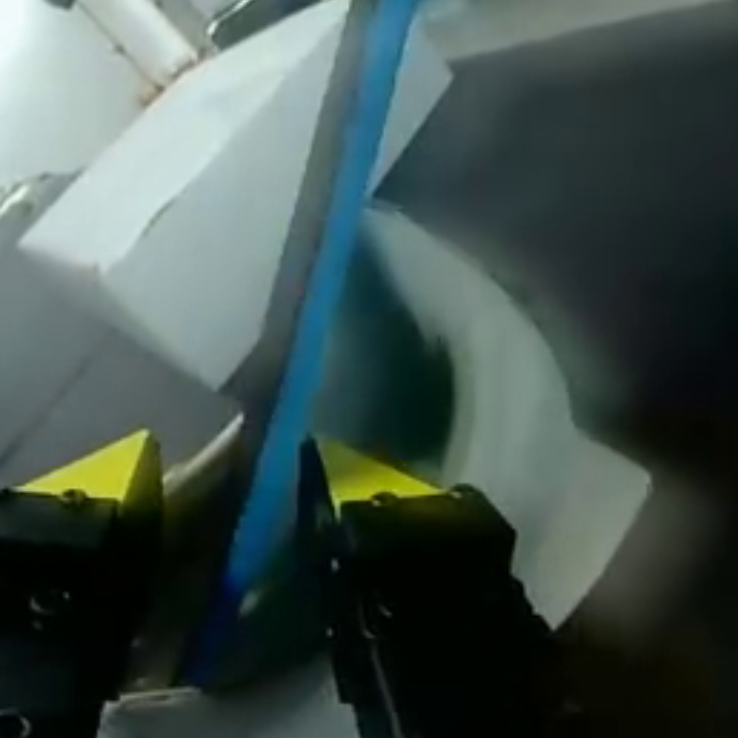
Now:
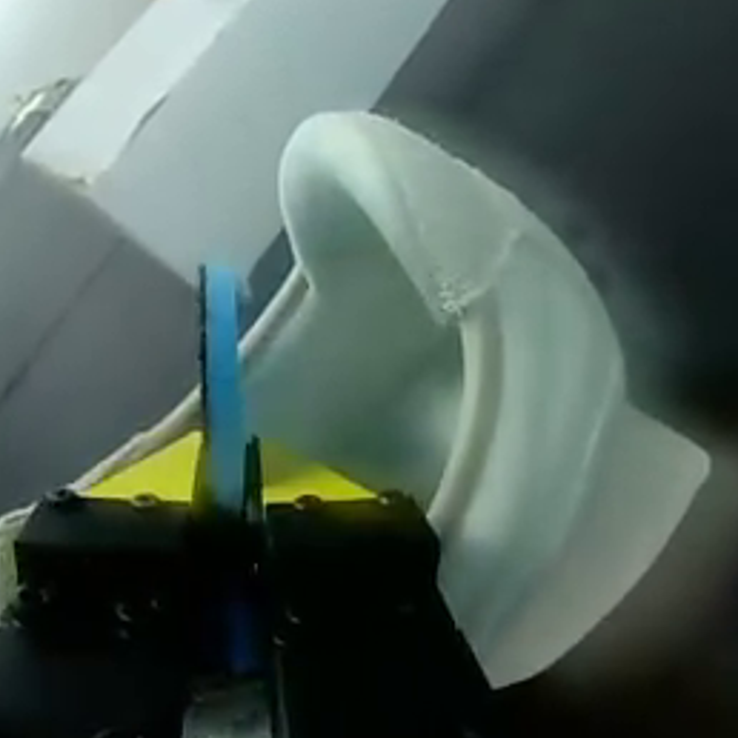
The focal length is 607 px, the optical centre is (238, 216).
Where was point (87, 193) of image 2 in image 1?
[99, 281]
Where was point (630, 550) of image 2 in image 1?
[588, 565]
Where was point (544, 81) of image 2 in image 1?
[511, 189]
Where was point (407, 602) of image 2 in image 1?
on the gripper
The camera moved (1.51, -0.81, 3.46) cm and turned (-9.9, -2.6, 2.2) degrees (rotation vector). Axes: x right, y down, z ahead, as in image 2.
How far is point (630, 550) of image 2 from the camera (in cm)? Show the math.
Match in image 1: (588, 565)
Lens distortion: too large to triangulate
Depth by eye ≈ 10.7 cm
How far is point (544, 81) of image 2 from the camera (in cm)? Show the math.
Match in image 1: (511, 189)
Lens distortion: too large to triangulate
Depth by eye ≈ 24.3 cm
